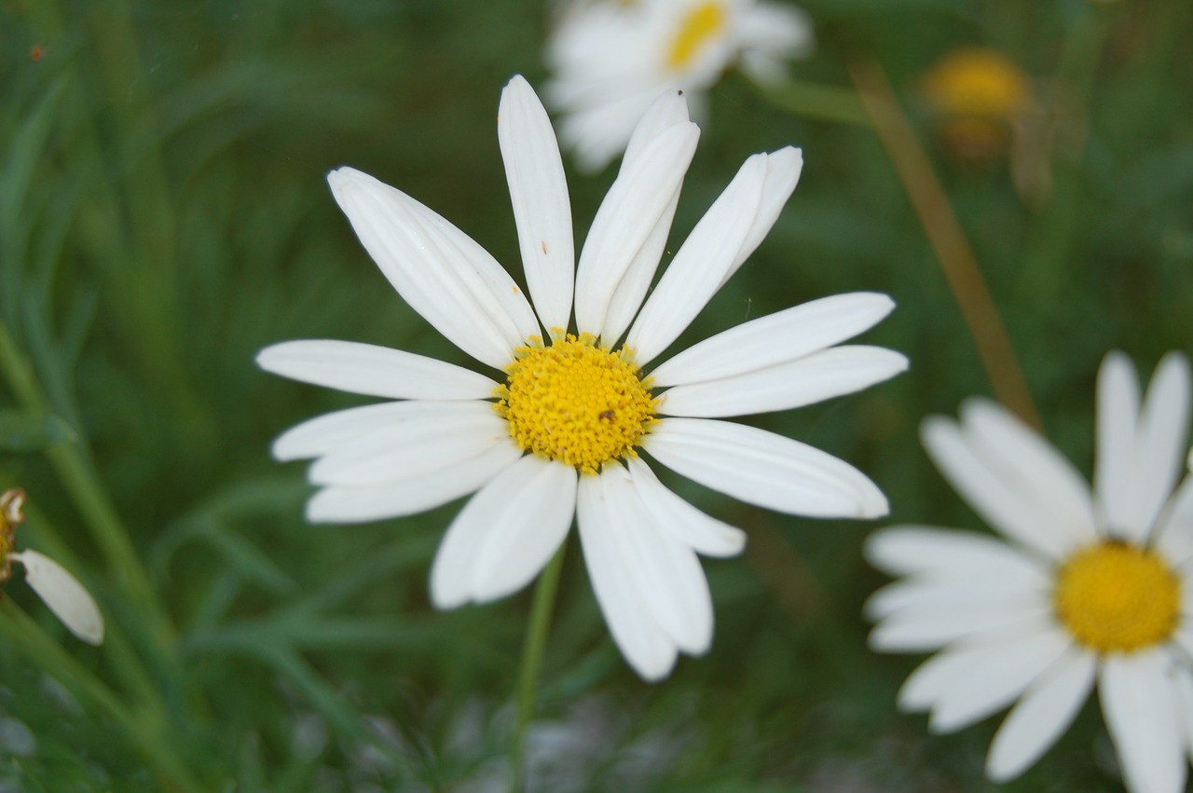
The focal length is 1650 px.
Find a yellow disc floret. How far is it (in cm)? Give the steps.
Pixel: (575, 402)
Edge pixels: (506, 382), (652, 422)
Apparent size = √((652 - 506)² + (422 - 382)²) = 151 px
Real size ≈ 1.3 cm
Distance = focal length · real size / apparent size = 1650 · 1.3 / 151 = 14.2 cm
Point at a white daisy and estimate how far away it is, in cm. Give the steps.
Pixel: (582, 387)
Edge pixels: (263, 367), (902, 367)
Apparent size = 902 - 263 = 639 px
Real size ≈ 5.1 cm
Distance = focal length · real size / apparent size = 1650 · 5.1 / 639 = 13.2 cm
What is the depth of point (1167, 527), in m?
0.174
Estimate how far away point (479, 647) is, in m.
0.202
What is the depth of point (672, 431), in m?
0.137
